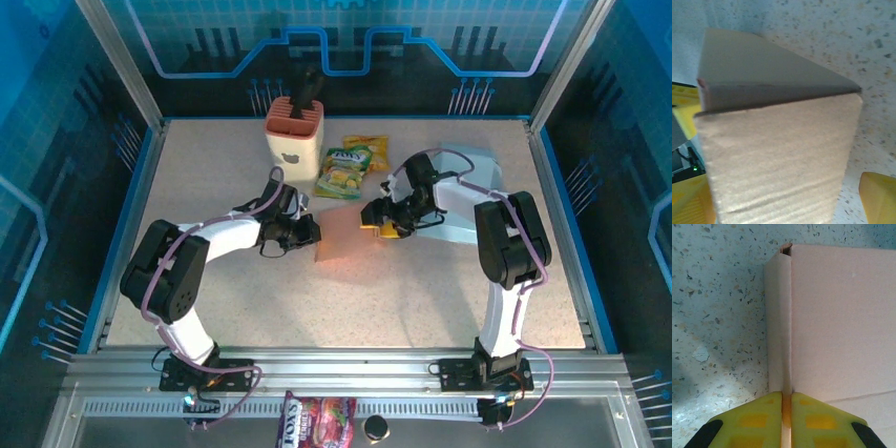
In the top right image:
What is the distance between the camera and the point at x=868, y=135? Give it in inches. 4.2 inches
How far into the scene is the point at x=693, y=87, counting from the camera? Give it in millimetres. 201 millimetres
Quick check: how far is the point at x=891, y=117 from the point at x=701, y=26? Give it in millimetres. 267 millimetres
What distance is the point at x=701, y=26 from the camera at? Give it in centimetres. 25.7 centimetres
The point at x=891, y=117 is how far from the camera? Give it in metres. 0.095 metres
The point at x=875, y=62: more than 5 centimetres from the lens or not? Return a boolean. true
